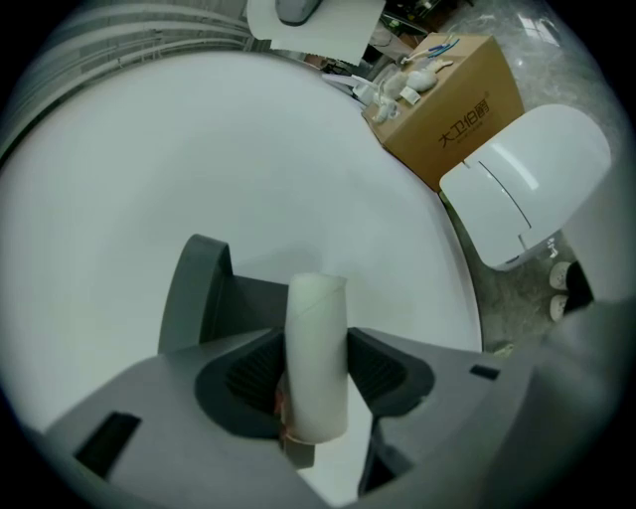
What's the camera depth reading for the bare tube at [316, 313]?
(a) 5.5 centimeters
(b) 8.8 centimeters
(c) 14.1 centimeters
(b) 8.8 centimeters
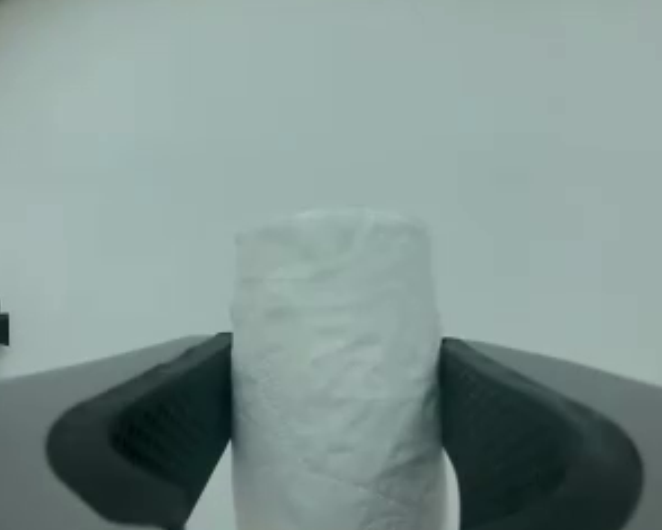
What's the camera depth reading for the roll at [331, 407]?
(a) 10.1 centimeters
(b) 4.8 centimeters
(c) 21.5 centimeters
(a) 10.1 centimeters
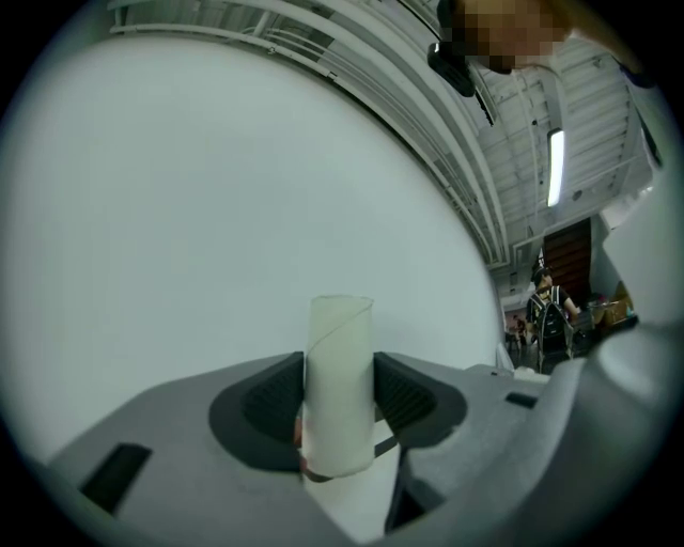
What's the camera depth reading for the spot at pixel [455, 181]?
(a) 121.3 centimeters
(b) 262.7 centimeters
(a) 121.3 centimeters
